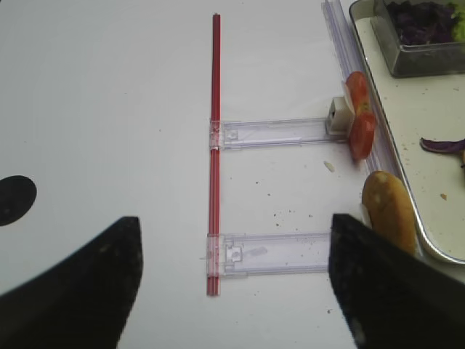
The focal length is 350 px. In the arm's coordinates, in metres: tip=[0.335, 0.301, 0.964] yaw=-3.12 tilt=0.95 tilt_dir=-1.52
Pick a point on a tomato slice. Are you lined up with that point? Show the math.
Tomato slice: at (362, 132)
Where the gripper would land if lowered straight down: (242, 330)
Gap right in the picture ≈ 0.120 m
Gap up in the picture ≈ 0.162 m
Picture right, in the arm's axes = (cos(yaw), sin(yaw)) = (cos(-3.12), sin(-3.12)) = (-1.000, -0.022)
Picture up, in the arm's axes = (-sin(yaw), cos(yaw)) = (0.022, -1.000)
Move = gap right * picture right + gap up * picture up = 0.120 * (-1.000, -0.022) + 0.162 * (0.022, -1.000) = (-0.116, -0.165) m
Goal = tip + move = (0.335, 0.301) + (-0.116, -0.165) = (0.219, 0.136) m
Length of the move = sqrt((-0.116)^2 + (-0.165)^2) = 0.202 m
Lined up (within 0.02 m)? 0.202 >= 0.02, so no
